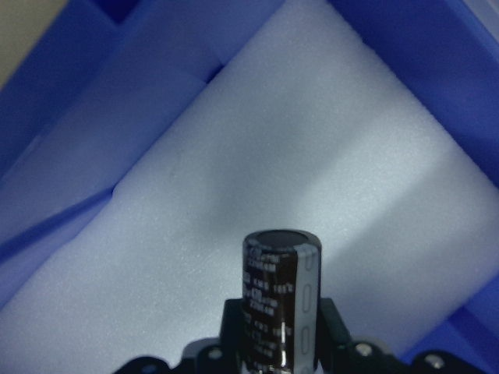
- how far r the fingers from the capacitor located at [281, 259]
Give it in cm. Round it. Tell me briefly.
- About 5 cm.
